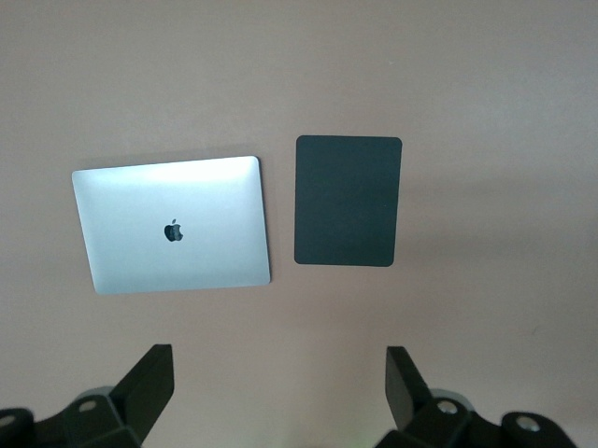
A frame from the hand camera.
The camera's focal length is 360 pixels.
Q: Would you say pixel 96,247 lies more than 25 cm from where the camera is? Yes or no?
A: yes
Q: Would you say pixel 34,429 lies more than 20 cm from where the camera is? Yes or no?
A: no
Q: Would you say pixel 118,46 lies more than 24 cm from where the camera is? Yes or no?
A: yes
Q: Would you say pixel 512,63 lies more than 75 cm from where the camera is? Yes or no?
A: no
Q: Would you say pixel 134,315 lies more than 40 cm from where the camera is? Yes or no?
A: yes
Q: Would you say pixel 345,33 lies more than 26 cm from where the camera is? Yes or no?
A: yes
